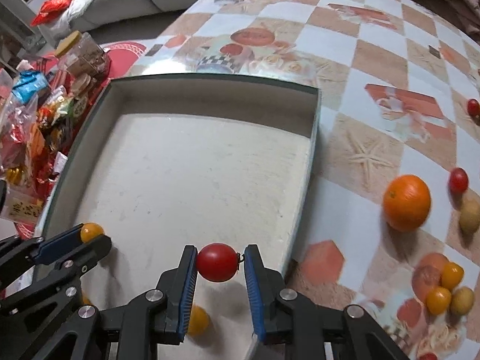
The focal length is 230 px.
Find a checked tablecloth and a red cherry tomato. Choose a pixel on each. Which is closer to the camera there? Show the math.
Checked tablecloth: pixel (353, 65), depth: about 17.1 cm
Red cherry tomato: pixel (217, 262), depth: about 11.2 cm
Compare the depths: 11.2 < 17.1
Closer: red cherry tomato
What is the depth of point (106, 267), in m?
0.176
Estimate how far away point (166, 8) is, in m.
0.997
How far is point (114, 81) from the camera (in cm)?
20.1
